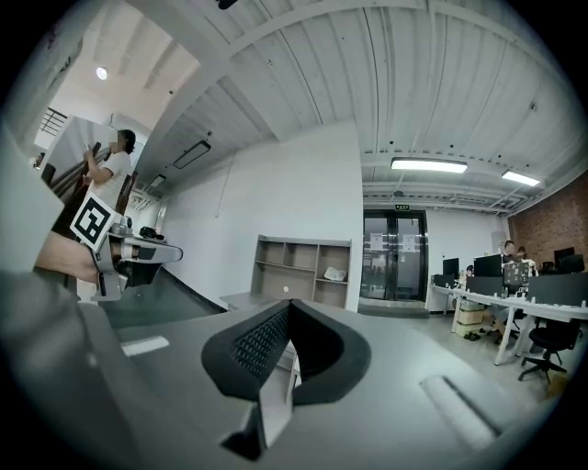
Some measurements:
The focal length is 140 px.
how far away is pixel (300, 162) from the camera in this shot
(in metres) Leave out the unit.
1.53

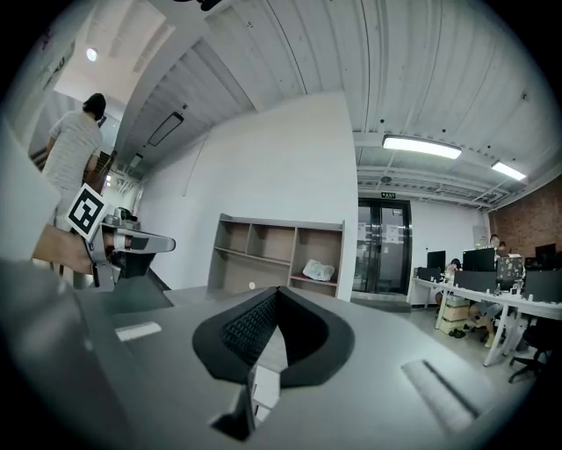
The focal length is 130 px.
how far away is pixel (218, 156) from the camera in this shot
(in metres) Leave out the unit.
1.44

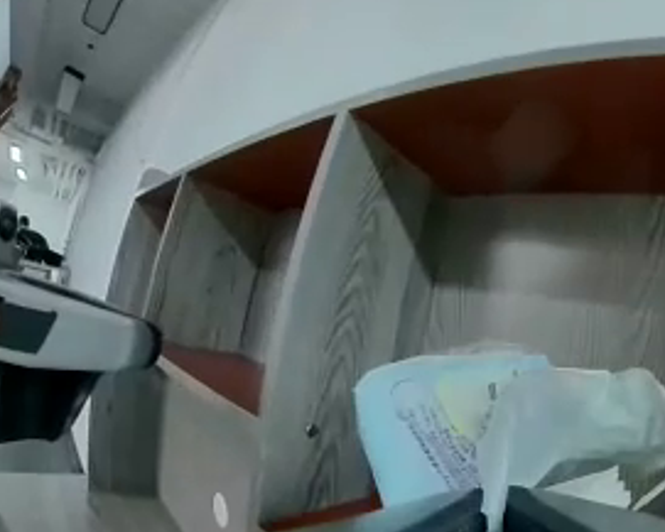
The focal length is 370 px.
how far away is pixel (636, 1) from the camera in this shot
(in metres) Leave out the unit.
0.24

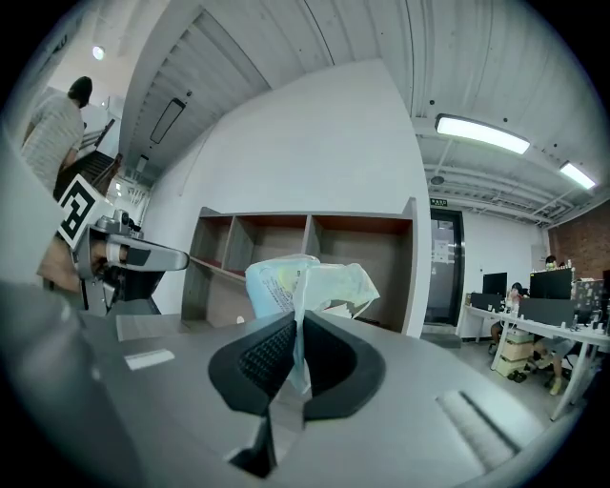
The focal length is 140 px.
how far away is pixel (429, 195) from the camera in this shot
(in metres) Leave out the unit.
2.03

